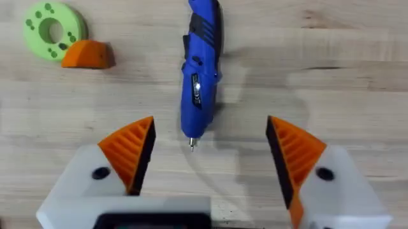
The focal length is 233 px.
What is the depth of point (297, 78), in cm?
36.2
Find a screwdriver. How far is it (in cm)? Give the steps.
Position in the image: (201, 63)
Edge pixels: (182, 73), (220, 75)
Size in the image = sqrt((220 - 182)^2 + (75 - 73)^2) = 38 px
Actual size: about 5.3 cm
Depth = focal length * actual size / size in the image = 233 * 5.3 / 38 = 32.5 cm
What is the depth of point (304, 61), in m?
0.357
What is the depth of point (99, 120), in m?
0.387
